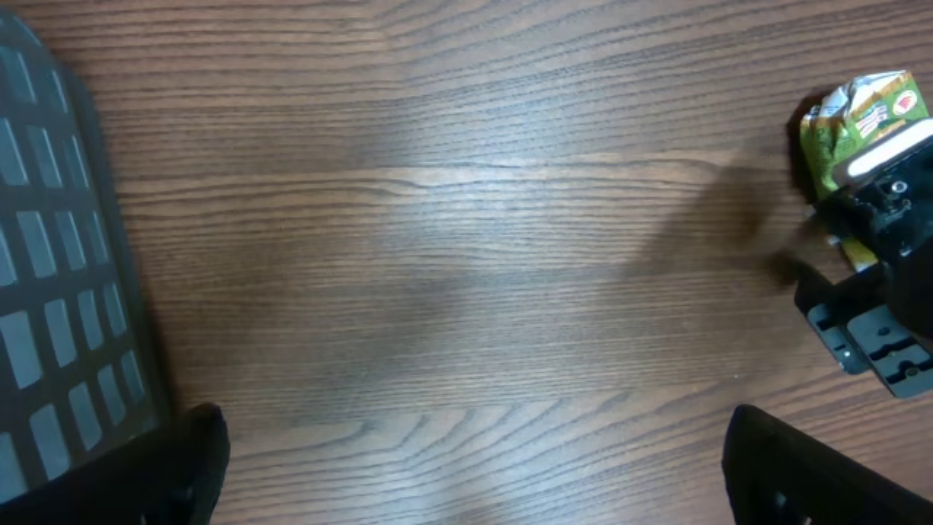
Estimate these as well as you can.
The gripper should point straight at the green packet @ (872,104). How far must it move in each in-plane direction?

right 245 millimeters, then up 34 millimeters

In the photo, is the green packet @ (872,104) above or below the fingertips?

above

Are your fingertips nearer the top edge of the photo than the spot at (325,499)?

yes

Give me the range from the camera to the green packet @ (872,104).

roughly 284 millimeters

